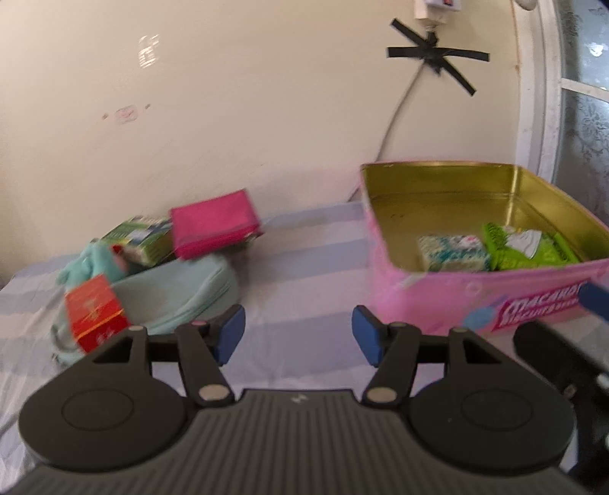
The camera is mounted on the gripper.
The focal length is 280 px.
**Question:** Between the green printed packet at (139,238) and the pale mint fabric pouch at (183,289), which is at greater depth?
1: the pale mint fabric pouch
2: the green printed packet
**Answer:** 2: the green printed packet

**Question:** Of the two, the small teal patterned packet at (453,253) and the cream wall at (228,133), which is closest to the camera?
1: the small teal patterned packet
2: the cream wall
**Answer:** 1: the small teal patterned packet

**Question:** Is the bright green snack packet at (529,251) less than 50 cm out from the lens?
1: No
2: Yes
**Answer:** 2: Yes

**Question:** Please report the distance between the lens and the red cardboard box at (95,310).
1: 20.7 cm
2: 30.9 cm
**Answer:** 1: 20.7 cm

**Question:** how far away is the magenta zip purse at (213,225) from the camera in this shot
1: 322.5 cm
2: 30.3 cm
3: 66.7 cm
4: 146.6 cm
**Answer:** 2: 30.3 cm

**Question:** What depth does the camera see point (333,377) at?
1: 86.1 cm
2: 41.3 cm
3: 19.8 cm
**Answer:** 3: 19.8 cm

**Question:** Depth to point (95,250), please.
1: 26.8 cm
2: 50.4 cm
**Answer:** 1: 26.8 cm

